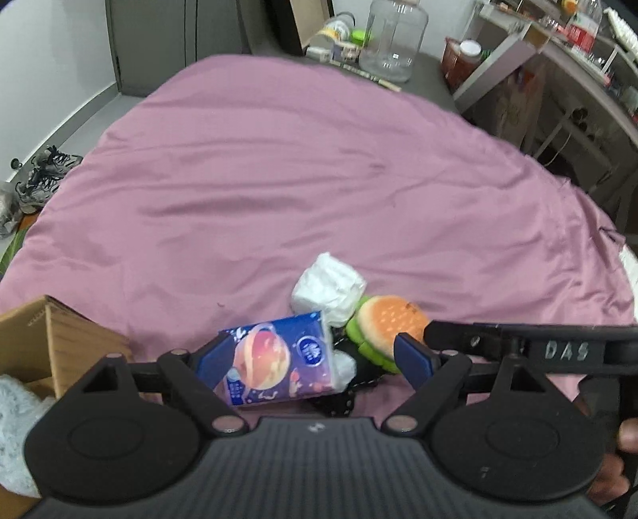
How far would I have to move to get from pixel [327, 403] to pixel [154, 125] in a straight line, in inches? Leave out the unit.

13.4

What's the camera's distance to pixel [154, 125], in inches? Leave out the unit.

11.2

From the camera, how far is pixel [517, 89], in inches? Leave out the unit.

21.6

Is pixel [323, 129] less than 8 inches out from the lens? Return a boolean.

False

I need the actual distance from pixel [517, 89] to pixel [323, 129], not the on-screen one. Report lengths in inches. Leave out the unit.

26.0

